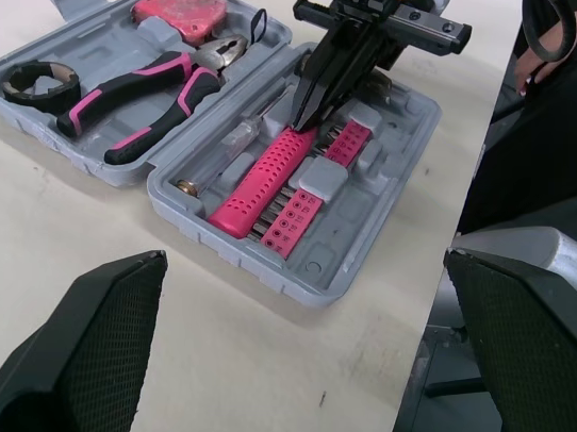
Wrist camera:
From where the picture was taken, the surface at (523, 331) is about 73 millimetres away.
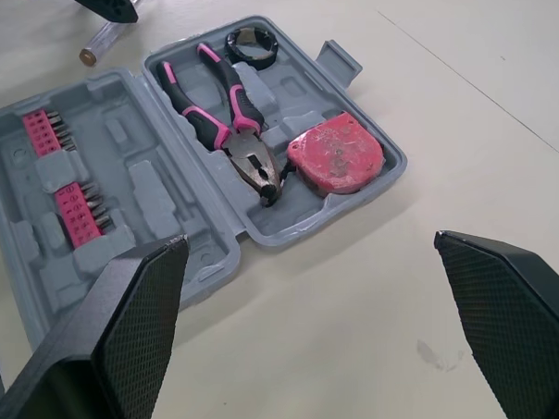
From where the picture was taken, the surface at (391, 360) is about 207 millimetres away.
